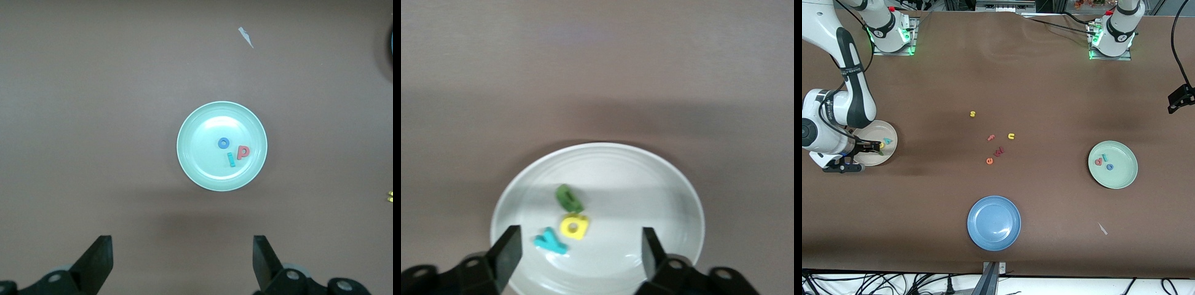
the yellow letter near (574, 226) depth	23.9 centimetres
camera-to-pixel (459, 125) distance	20.7 centimetres
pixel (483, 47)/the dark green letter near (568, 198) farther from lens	the dark green letter near (568, 198)
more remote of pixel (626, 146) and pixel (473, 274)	pixel (626, 146)
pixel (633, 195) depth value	23.1 centimetres
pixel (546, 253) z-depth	24.7 centimetres
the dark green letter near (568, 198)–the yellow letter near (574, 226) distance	3.5 centimetres
